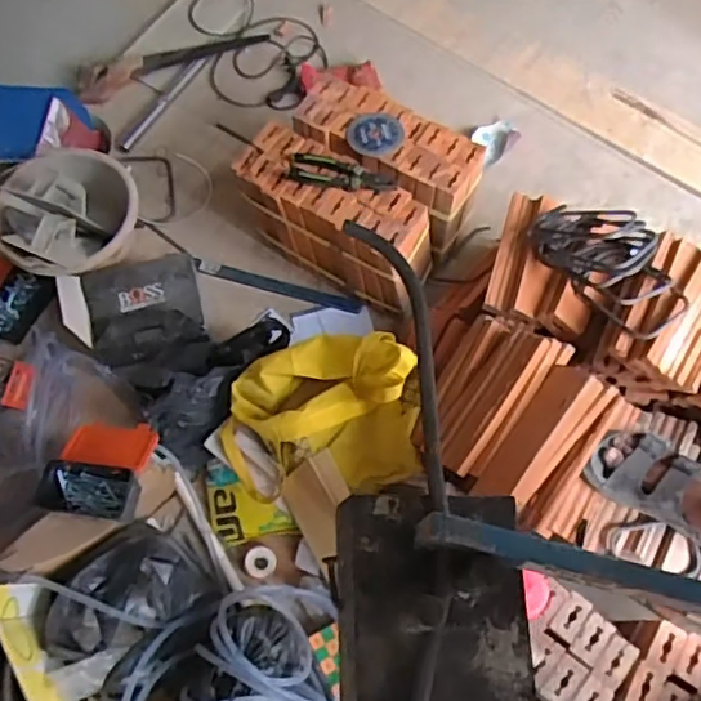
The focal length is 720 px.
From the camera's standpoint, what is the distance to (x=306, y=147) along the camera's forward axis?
4.161 feet

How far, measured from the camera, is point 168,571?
1061 millimetres

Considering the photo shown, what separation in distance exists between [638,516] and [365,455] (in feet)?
1.411

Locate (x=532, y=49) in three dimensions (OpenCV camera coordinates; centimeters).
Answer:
(41.5, -68.5, 165.0)

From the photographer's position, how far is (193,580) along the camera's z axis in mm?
1076

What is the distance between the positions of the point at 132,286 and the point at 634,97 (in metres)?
1.148

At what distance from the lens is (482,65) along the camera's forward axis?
1625mm

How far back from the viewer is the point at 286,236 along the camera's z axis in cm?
137.2

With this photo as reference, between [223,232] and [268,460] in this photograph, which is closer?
[268,460]

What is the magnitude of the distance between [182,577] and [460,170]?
2.649ft

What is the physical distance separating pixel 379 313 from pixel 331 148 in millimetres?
323

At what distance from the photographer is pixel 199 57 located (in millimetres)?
1589

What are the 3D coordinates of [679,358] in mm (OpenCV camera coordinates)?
(466, 12, 1026)

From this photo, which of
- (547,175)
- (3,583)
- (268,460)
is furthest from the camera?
(547,175)

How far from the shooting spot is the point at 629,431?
1.124 meters

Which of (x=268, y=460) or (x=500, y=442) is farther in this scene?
(x=268, y=460)

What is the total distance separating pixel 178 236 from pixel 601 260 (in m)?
0.814

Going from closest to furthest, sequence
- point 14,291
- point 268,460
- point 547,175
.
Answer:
point 268,460
point 14,291
point 547,175

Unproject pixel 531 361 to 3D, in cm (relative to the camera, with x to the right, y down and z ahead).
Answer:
(26.6, 1.6, 106.4)

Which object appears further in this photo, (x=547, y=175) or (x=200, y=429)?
(x=547, y=175)

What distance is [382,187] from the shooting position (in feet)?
4.074

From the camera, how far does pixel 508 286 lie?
3.796 feet

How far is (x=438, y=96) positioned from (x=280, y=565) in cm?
102.2
